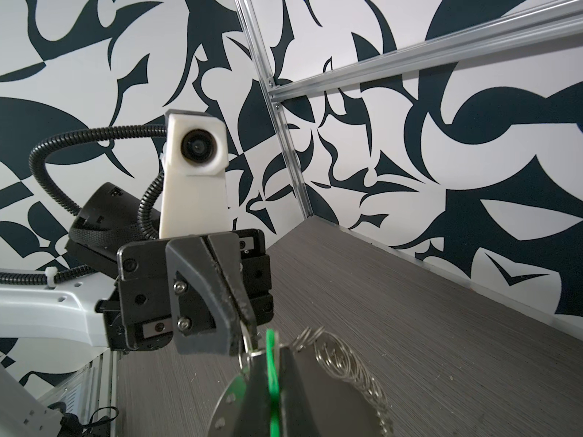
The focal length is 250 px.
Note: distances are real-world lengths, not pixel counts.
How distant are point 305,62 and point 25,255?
78.3 centimetres

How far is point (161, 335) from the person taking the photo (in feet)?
0.521

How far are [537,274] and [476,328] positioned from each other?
0.424 feet

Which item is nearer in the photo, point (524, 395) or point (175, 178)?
point (175, 178)

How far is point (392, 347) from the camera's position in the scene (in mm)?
457

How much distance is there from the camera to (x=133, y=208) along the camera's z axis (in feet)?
0.690

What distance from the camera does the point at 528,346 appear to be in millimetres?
402

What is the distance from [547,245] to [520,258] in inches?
1.86

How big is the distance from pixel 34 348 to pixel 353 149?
0.942m

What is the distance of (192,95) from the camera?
2.124 ft

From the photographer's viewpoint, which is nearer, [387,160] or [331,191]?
[387,160]

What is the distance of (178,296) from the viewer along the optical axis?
140mm

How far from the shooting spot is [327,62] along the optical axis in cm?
55.7

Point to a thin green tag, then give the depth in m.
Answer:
[272,378], 0.076 m

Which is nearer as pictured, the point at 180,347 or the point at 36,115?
the point at 180,347

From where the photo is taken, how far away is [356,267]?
640 millimetres

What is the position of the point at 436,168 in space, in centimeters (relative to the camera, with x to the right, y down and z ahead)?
(27.4, -9.0, 48.5)

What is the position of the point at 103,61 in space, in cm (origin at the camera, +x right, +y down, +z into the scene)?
(-42.1, -33.0, 52.6)
